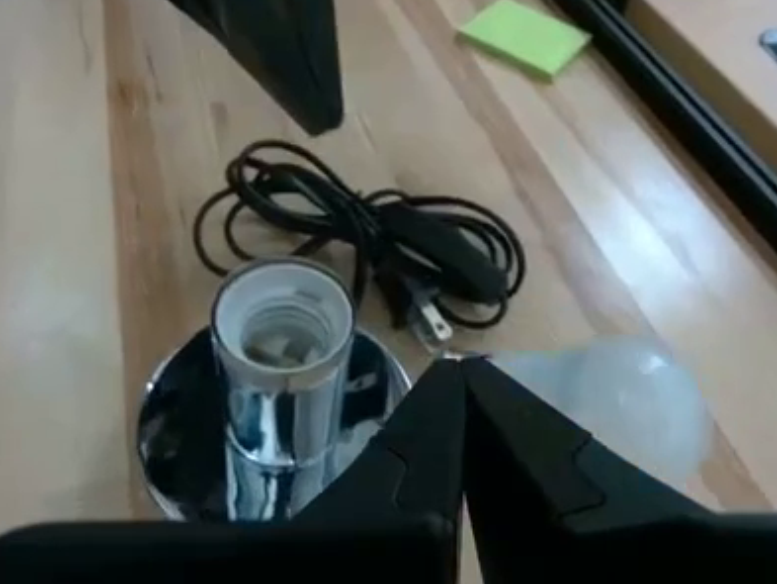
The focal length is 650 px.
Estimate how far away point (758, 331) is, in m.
0.315
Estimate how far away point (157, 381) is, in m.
0.238
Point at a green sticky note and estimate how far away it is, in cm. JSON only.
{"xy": [532, 40], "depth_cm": 45.2}
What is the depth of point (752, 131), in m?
0.438
